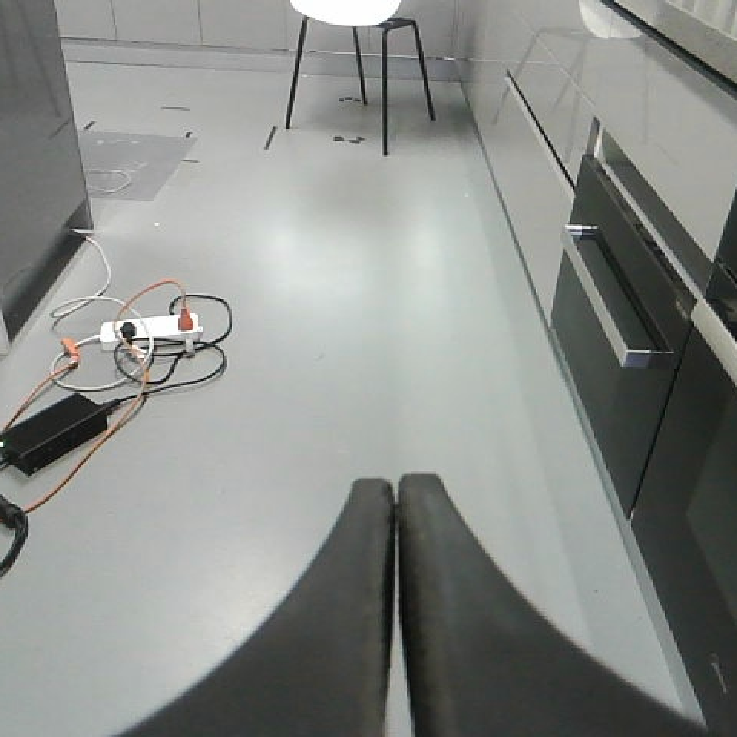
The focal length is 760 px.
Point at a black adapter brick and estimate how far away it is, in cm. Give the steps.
Pixel: (68, 423)
Edges: (40, 411), (65, 453)
Size in the image = √((65 − 40)² + (453 − 411)²) = 49 px
Physical size ≈ 9.6 cm
Distance = focal length × physical size ÷ size in the image = 760 × 9.6 ÷ 49 = 148.9 cm
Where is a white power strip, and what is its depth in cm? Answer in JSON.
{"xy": [163, 326], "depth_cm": 173.9}
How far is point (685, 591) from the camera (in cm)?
102.5
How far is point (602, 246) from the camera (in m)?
1.370
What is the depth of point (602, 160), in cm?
138.6
